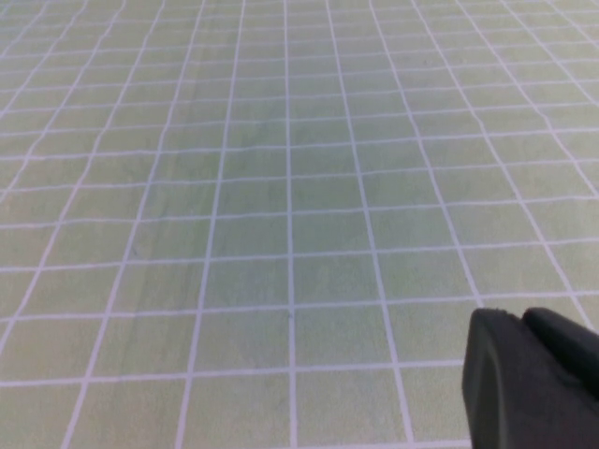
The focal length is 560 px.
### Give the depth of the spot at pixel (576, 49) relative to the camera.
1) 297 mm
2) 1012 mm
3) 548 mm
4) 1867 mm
3

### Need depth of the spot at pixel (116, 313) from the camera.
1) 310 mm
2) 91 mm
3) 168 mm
1

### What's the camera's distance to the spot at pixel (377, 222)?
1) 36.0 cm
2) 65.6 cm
1

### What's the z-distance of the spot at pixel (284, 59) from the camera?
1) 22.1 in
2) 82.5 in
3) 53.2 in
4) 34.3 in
1

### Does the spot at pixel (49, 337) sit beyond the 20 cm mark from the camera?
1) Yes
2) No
1

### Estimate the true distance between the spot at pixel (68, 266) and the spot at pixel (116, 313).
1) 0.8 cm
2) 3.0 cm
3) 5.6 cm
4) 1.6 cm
3

